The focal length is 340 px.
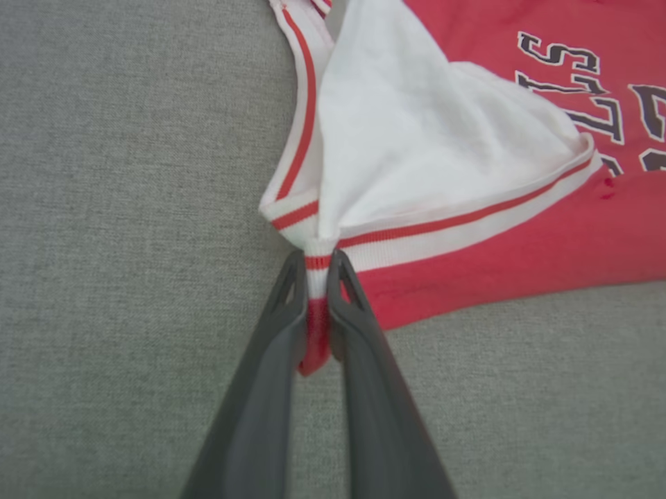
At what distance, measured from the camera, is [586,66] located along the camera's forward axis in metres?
0.213

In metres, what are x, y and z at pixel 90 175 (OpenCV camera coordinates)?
(-0.096, -0.030, 0.125)

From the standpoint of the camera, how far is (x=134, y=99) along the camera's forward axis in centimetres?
13.8

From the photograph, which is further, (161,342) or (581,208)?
(581,208)

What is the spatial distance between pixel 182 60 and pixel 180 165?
0.057 meters

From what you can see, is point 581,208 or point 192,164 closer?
point 192,164

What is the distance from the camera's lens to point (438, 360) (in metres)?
0.142

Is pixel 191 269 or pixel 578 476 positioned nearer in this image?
pixel 191 269

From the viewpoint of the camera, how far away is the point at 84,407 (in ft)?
0.352

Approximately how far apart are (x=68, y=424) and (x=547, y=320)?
193 millimetres

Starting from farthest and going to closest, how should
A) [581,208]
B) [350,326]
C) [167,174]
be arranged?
[581,208]
[167,174]
[350,326]

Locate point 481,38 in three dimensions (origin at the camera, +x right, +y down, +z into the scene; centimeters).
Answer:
(8.8, -12.5, 20.0)

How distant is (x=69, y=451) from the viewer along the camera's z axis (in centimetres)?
10.4

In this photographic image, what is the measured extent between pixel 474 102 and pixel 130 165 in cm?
14.4

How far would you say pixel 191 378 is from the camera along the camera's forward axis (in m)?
0.118

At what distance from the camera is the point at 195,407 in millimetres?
116

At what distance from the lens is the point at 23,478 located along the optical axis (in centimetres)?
9.9

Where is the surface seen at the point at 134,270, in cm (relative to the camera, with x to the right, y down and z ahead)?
(-7.4, 0.8, 12.0)

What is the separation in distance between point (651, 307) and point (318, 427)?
174 millimetres

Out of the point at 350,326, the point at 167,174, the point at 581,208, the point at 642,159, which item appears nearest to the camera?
the point at 350,326

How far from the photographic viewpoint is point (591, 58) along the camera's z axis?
21.6 cm

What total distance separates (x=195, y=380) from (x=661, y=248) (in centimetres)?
23.0

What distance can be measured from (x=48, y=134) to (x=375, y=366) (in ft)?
0.505
